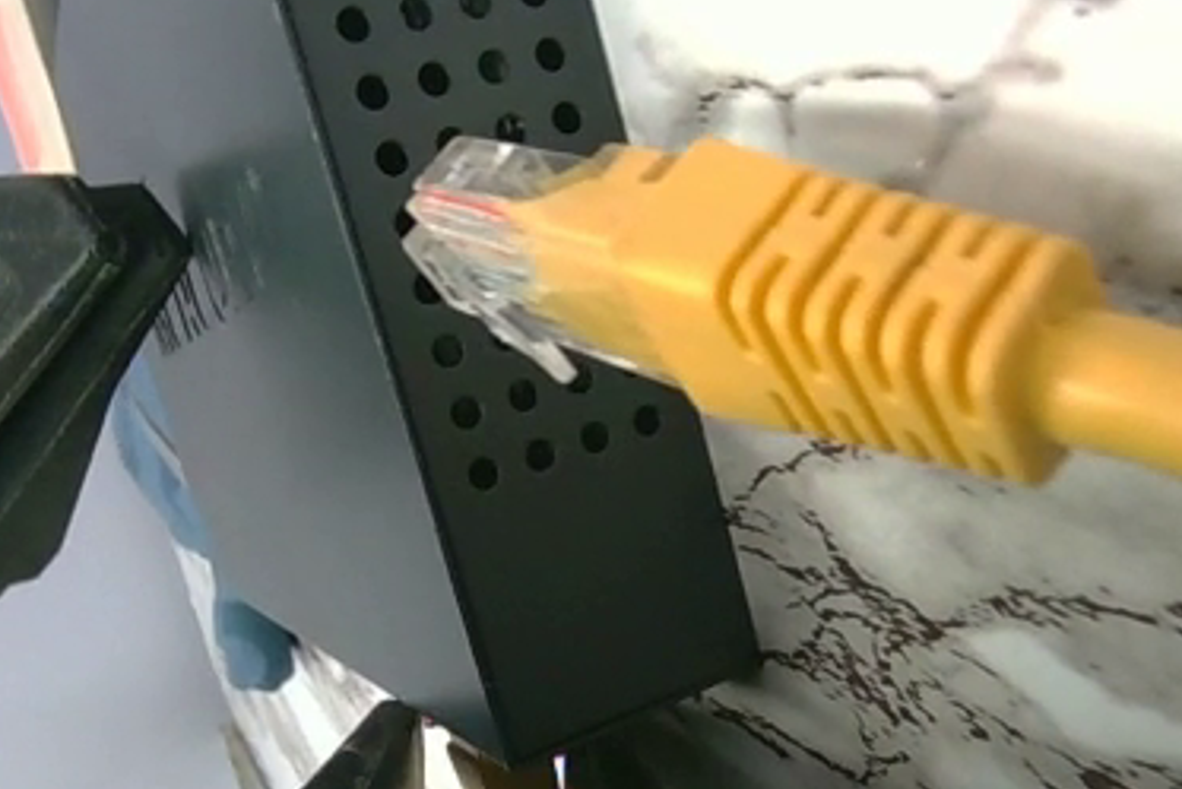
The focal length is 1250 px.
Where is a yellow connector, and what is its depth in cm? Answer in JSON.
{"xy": [806, 302], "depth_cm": 5.6}
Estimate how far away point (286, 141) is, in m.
0.098
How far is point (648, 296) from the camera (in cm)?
6.3
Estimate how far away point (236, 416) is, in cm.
16.4
